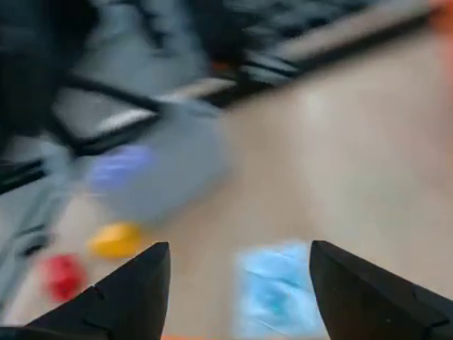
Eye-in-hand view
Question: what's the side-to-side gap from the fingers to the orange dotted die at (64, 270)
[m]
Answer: left 0.187 m

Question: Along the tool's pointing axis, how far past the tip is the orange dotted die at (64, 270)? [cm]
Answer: about 27.6 cm

